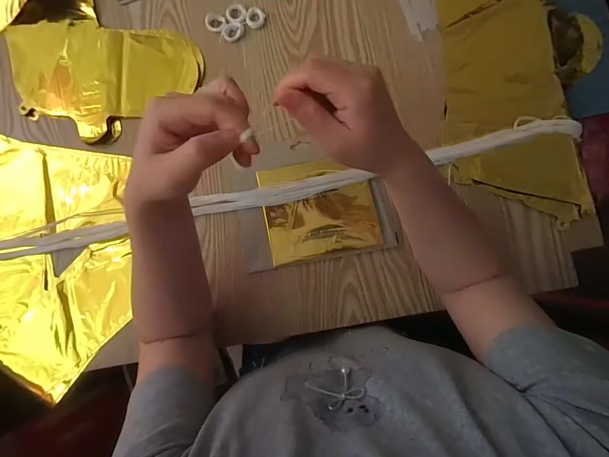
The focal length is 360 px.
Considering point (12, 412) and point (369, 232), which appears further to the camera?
point (12, 412)

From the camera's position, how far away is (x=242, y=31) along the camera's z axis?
481 mm

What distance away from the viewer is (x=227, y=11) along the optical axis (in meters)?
0.481

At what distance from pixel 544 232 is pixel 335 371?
1.094 ft

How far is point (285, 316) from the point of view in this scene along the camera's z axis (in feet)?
1.488

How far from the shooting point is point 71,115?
475mm

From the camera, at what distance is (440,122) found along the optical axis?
0.465 metres

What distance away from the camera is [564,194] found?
1.507ft

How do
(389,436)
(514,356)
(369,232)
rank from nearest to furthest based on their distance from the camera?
(389,436) → (514,356) → (369,232)

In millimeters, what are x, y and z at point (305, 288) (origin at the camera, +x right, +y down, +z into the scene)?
(1, 77, 457)

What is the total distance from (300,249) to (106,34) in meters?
0.399

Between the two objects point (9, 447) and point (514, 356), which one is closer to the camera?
point (514, 356)

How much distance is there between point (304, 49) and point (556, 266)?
429 mm

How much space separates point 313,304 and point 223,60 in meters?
0.348

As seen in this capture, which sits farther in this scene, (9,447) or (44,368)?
(9,447)

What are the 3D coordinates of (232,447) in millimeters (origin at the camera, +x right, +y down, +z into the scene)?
(-51, 155, 251)

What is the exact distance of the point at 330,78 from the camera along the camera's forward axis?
229 mm

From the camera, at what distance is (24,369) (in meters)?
0.449

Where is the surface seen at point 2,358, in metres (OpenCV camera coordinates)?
(-0.395, 0.170, 0.456)

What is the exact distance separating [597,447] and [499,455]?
53mm

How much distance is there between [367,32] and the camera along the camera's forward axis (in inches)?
19.07

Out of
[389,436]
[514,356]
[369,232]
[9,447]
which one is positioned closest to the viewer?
[389,436]

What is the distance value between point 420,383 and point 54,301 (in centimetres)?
46.3
